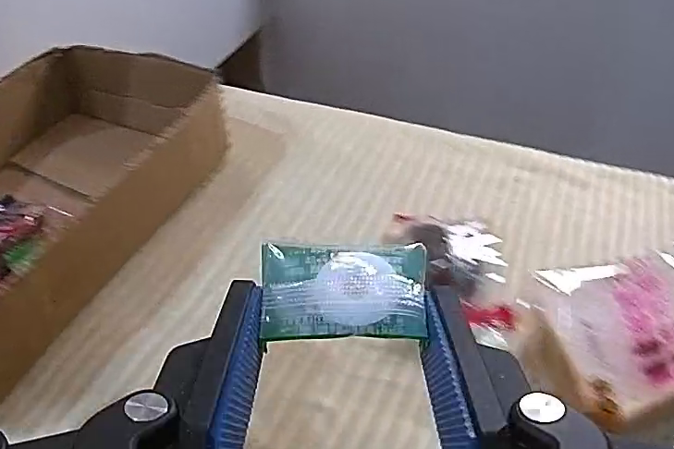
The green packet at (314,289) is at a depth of 0.112 meters.
